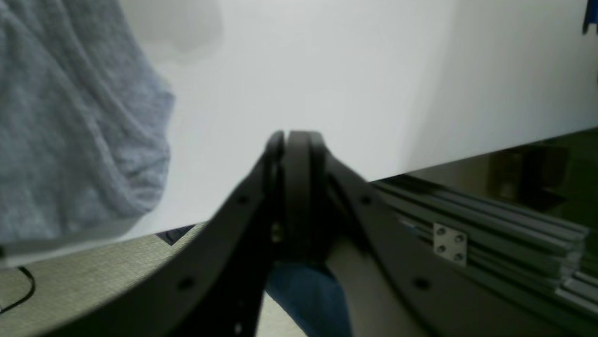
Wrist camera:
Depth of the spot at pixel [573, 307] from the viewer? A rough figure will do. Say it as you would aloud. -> thirty-three centimetres
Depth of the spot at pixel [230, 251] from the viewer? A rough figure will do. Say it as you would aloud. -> seven centimetres
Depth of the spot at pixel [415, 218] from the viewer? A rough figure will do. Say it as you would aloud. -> fifty centimetres
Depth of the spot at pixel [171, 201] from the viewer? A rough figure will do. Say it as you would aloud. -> eighteen centimetres
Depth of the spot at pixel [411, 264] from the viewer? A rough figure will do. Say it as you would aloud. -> six centimetres
